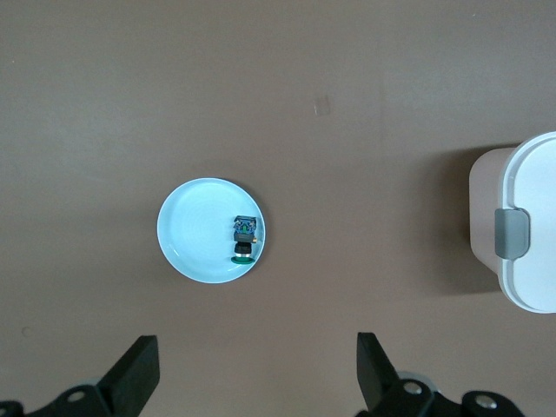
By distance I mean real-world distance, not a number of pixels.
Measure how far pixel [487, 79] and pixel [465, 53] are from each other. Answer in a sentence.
I'd say 5.5 centimeters.
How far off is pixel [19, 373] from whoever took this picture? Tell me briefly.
Depth: 65.0 centimeters.
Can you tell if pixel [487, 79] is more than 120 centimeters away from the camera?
No
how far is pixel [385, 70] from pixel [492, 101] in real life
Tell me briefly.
Around 17.8 centimeters.
